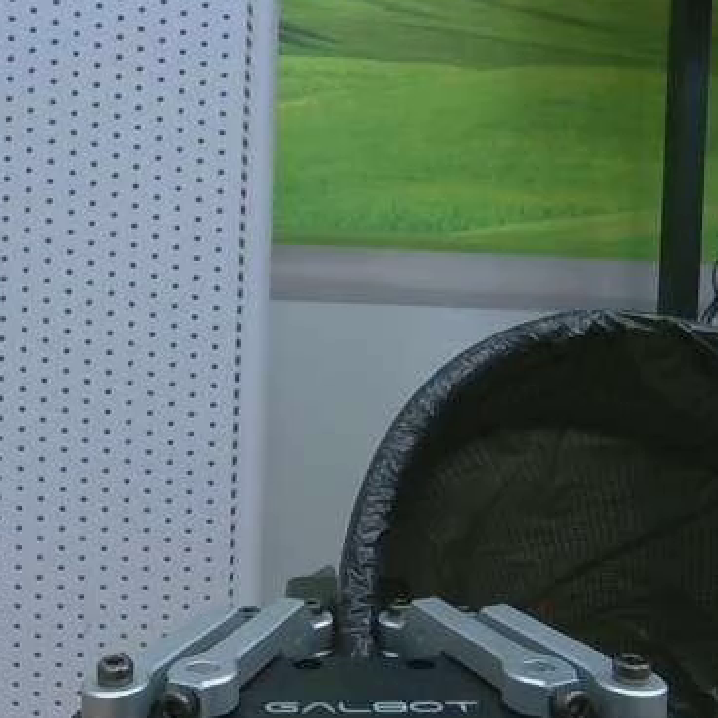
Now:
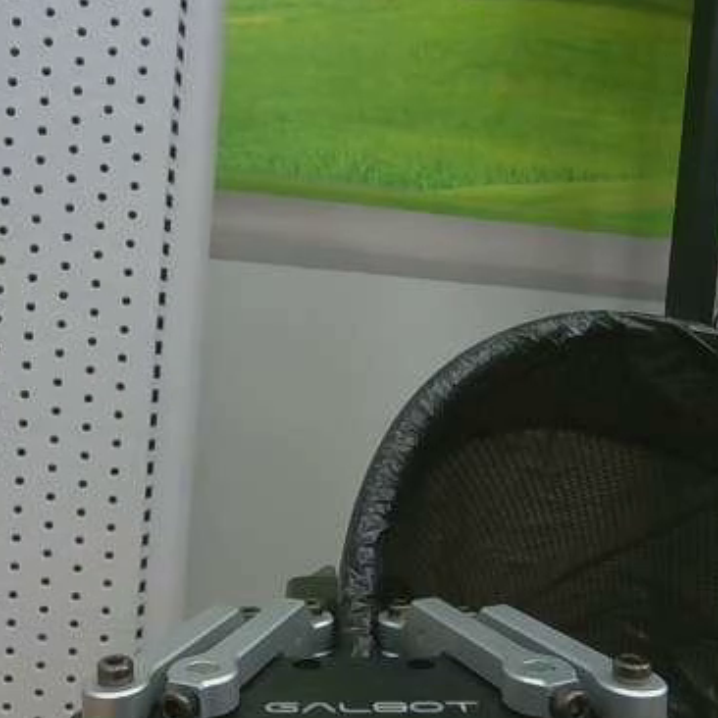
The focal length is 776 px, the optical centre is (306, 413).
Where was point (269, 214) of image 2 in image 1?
[317, 261]
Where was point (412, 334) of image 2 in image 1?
[442, 354]
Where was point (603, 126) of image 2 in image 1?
[599, 167]
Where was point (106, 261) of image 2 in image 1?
[202, 319]
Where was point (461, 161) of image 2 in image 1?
[477, 206]
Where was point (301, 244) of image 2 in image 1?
[344, 284]
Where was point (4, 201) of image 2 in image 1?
[134, 282]
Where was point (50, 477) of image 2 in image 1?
[169, 466]
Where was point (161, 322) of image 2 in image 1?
[240, 358]
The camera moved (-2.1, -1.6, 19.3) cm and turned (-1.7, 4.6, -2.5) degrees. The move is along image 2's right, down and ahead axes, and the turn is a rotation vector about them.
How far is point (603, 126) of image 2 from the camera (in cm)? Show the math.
Same point in image 1: (599, 167)
Lens distortion: small
Corrected for the turn = (599, 167) rotated by (1.7, -4.6, 2.5) degrees = (543, 160)
Parallax in x = 543 - 603 = -60 px
Pixels from centre = 543 - 306 = 237 px
Depth = (focal length * move right - pixels from centre * move ahead) / parallax = (776 * (-2.1) - 237 * 19.3) / (-60) = (-1629.6 - 4574.1) / (-60) = -6203.7 / (-60) = 103.4 cm
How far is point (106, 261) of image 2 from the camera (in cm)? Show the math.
Same point in image 1: (202, 319)
Lens distortion: small
Corrected for the turn = (202, 319) rotated by (1.7, -4.6, 2.5) degrees = (142, 288)
Parallax in x = 142 - 106 = 36 px
Pixels from centre = 142 - 306 = -164 px
Depth = (focal length * move right - pixels from centre * move ahead) / parallax = (776 * (-2.1) - (-164) * 19.3) / 36 = (-1629.6 - (-3165.2)) / 36 = 1535.6 / 36 = 42.7 cm
